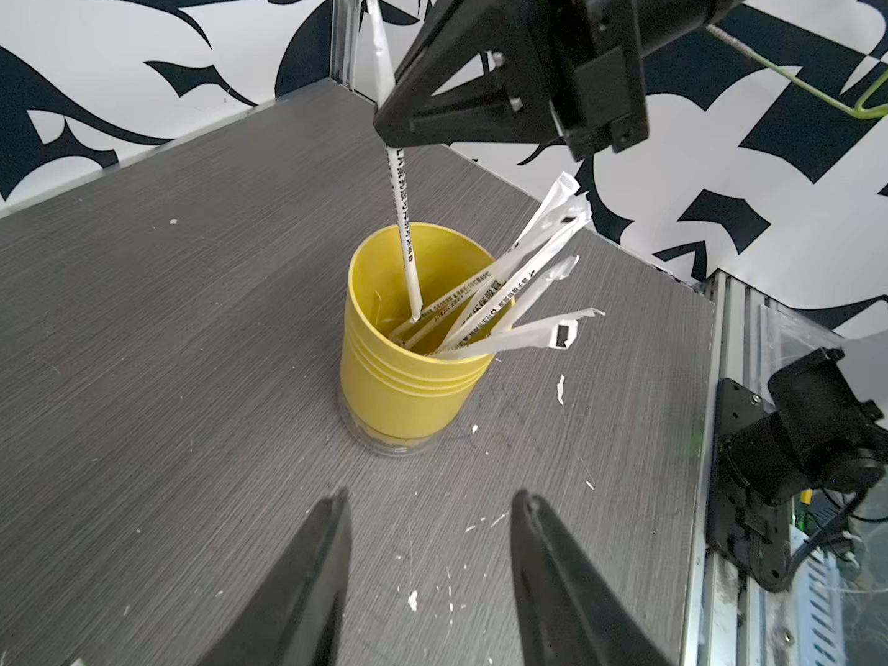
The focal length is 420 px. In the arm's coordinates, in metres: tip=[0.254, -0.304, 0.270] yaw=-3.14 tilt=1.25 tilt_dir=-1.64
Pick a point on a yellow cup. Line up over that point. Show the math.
Yellow cup: at (406, 391)
Spot straight below the gripper: (344, 647)
Gap right in the image ≈ 0.017 m
Gap up in the image ≈ 0.111 m
Image right, in the arm's axes = (cos(yaw), sin(yaw)) = (cos(-3.14), sin(-3.14)) = (-1.000, -0.002)
Image up, in the arm's axes = (-sin(yaw), cos(yaw)) = (0.002, -1.000)
Move = gap right × image right + gap up × image up = 0.017 × (-1.000, -0.002) + 0.111 × (0.002, -1.000) = (-0.017, -0.111) m
New position = tip + move = (0.254, -0.304) + (-0.017, -0.111) = (0.237, -0.415) m
Length of the move = √((-0.017)² + (-0.111)²) = 0.112 m
Lined up to begin with (within 0.02 m)? 0.112 ≥ 0.02, so no
